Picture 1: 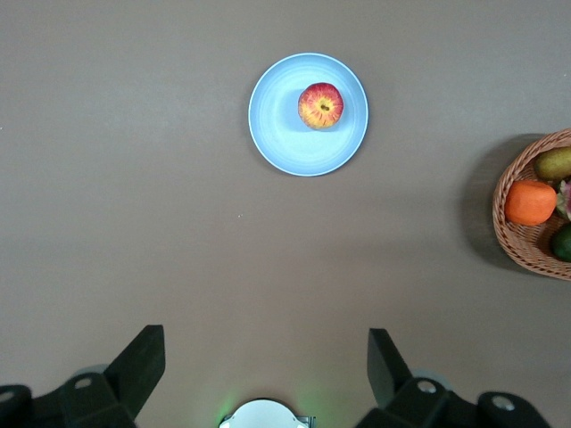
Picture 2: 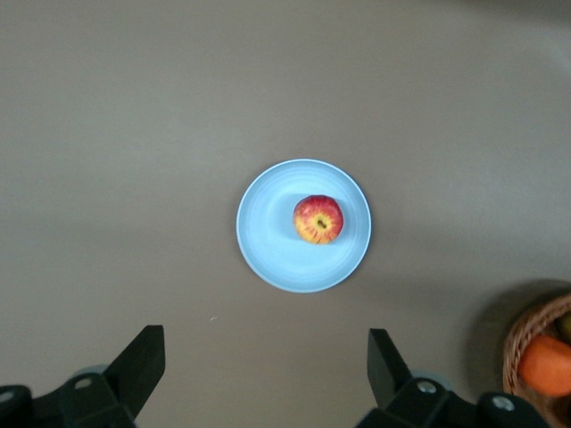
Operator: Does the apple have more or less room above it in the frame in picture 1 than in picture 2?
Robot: less
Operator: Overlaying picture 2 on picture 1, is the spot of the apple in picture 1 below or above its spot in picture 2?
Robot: above
